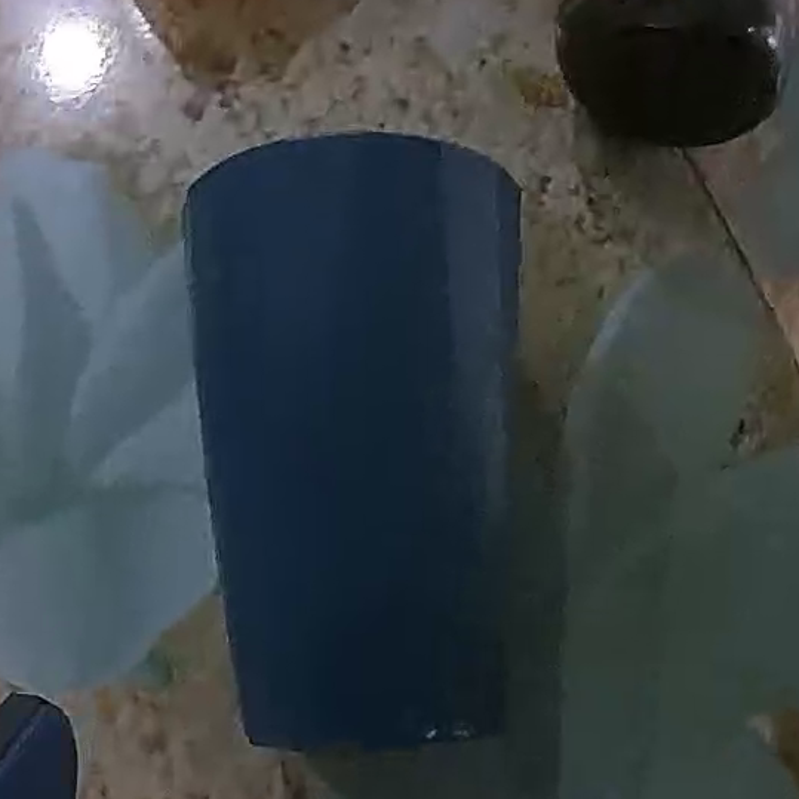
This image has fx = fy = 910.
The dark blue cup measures 5.8 cm across.
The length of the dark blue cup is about 11.1 cm.
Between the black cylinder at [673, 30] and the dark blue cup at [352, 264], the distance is 11.3 cm.
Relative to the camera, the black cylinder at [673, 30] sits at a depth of 20.9 cm.
